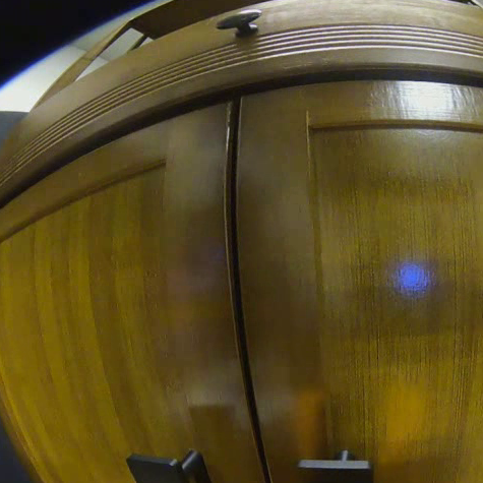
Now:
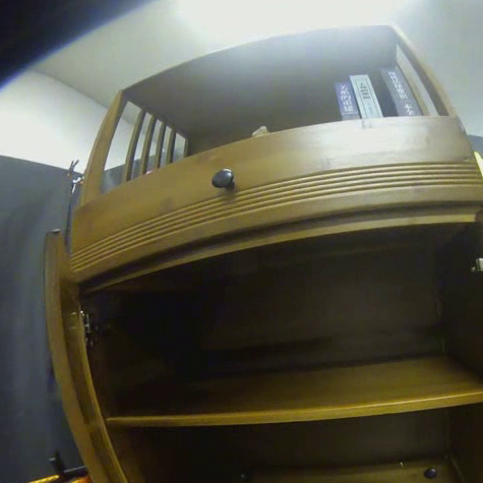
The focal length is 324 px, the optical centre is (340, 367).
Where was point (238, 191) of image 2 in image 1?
moved
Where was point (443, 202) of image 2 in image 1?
moved
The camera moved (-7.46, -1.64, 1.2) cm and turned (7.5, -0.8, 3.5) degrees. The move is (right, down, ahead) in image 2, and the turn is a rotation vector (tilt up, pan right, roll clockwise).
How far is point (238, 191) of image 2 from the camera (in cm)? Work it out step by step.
In image 1: it moved, so can't triangulate
Depth by eye ≈ 15.3 cm
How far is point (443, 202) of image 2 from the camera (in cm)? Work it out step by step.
In image 1: it moved, so can't triangulate
Depth by eye ≈ 14.5 cm
